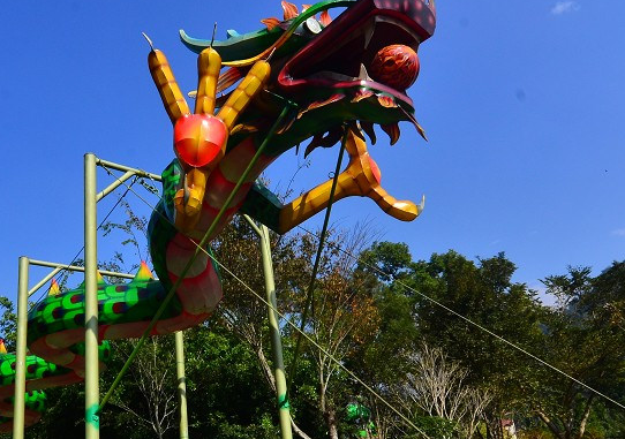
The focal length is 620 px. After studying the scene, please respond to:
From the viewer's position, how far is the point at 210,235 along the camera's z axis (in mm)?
5468

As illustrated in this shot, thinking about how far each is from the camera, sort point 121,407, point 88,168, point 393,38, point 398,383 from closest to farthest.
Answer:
point 393,38 < point 88,168 < point 121,407 < point 398,383

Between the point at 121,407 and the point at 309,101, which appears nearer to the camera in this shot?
the point at 309,101

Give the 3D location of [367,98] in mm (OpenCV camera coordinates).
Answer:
(391, -904, 4884)

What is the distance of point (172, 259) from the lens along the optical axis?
5905 mm

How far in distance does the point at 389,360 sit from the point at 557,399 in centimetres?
1287

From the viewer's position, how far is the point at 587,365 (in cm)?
2565

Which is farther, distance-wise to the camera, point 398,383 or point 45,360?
point 398,383

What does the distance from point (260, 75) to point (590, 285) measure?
35575 mm

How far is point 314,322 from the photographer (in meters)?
14.3

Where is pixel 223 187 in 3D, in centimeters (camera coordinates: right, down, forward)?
(-80, -28, 550)

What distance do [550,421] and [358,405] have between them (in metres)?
12.2

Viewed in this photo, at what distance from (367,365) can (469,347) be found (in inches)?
150

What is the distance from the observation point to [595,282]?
119 feet

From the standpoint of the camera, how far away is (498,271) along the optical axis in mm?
29145

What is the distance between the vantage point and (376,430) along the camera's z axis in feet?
49.4

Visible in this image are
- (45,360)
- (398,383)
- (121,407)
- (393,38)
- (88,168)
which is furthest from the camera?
(398,383)

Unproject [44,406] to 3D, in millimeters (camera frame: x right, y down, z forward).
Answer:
(-4627, 3220, 10035)

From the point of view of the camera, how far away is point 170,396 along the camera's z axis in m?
15.3

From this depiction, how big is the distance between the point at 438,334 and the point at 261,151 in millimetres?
16908

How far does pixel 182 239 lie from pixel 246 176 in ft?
3.34

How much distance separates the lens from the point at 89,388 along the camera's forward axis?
5.27 meters
